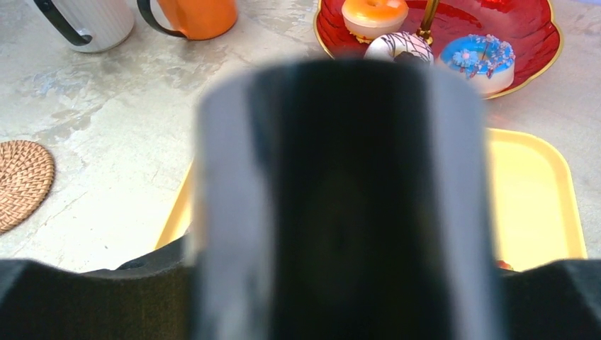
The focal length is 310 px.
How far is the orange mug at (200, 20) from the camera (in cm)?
34.7
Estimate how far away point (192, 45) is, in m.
0.359
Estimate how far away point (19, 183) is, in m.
0.275
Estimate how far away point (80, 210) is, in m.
0.263
